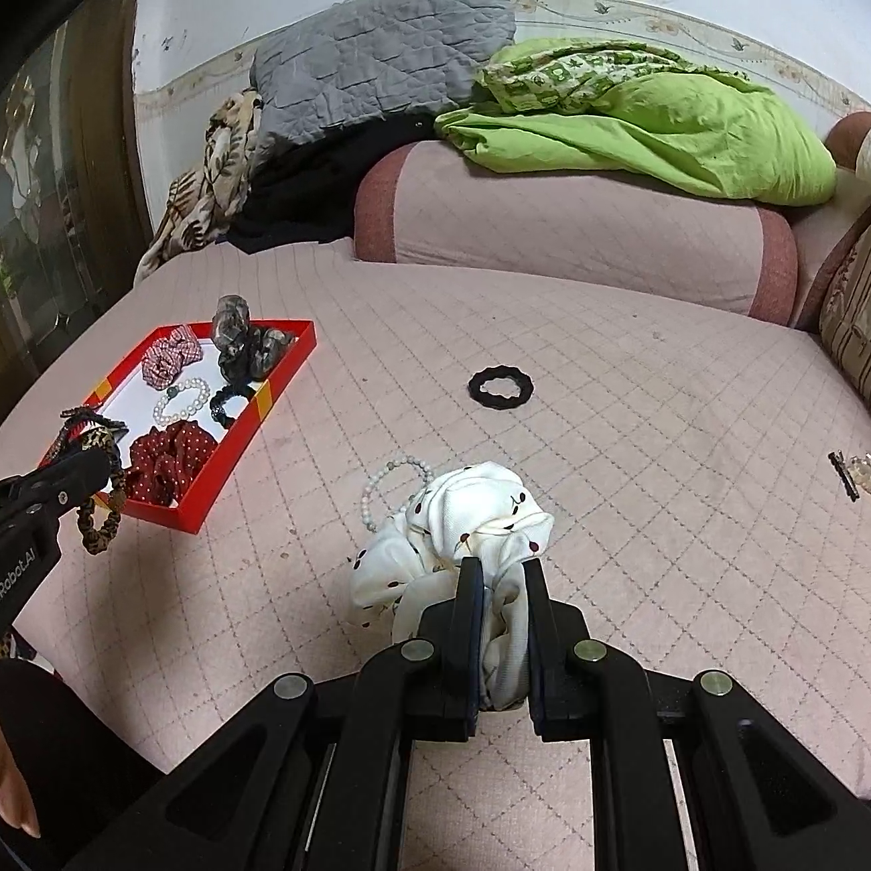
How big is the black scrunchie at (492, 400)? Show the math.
True size: about 6.0 cm
Edges: (468, 387), (532, 387)
Size in pixels = 532 - 468 = 64 px
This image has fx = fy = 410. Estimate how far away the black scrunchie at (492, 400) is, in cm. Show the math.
Depth = focal length * true size / size in pixels = 410 * 6.0 / 64 = 38.4 cm
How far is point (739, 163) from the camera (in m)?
0.447
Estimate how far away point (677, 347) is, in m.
0.458
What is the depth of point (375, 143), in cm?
56.9
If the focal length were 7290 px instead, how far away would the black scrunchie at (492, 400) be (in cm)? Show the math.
Depth = focal length * true size / size in pixels = 7290 * 6.0 / 64 = 683.4 cm
